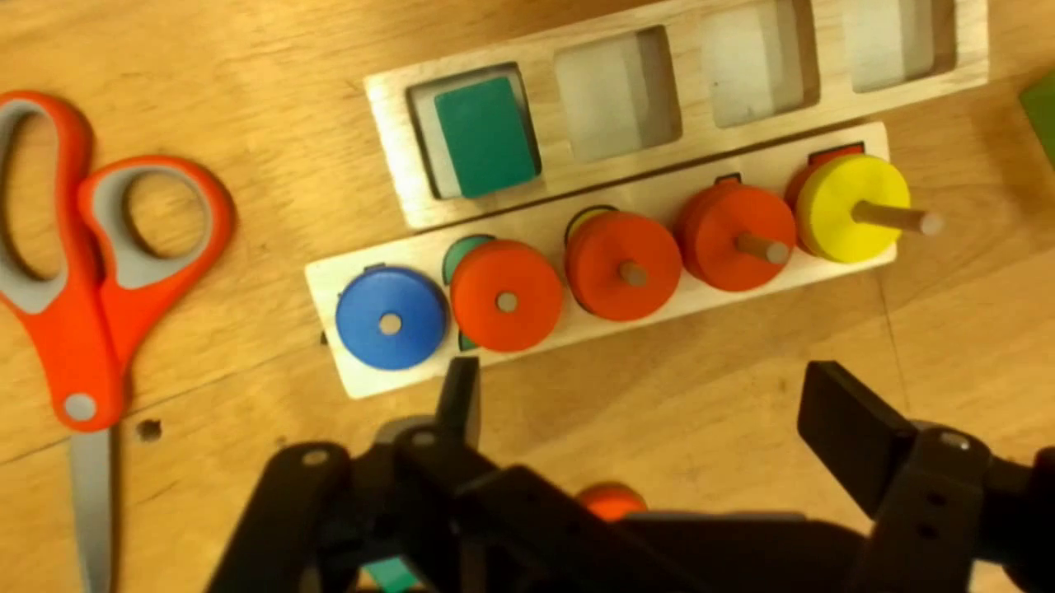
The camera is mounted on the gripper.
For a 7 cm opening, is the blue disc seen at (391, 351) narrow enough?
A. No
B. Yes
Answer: B
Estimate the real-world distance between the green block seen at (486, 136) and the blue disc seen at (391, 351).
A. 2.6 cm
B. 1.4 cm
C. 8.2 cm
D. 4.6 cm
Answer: C
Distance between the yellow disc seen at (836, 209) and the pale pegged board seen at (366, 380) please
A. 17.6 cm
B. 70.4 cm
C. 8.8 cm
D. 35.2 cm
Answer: A
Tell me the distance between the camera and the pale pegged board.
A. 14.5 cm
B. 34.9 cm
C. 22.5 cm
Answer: C
